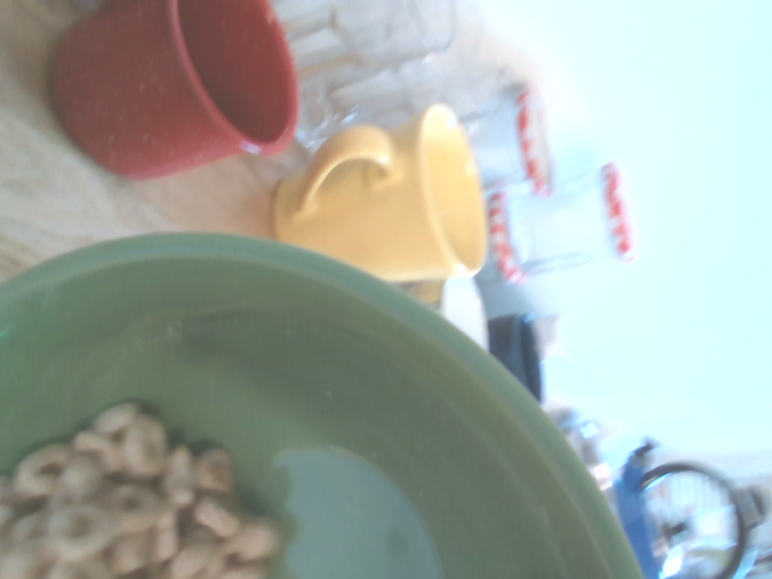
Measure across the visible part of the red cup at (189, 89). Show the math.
Physical size ~ 11.0 cm
Edges: (51, 89), (297, 89)
Apparent size = 297 - 51 = 246 px
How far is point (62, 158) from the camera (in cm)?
31.3
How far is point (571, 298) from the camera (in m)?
0.617
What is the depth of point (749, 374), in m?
0.654
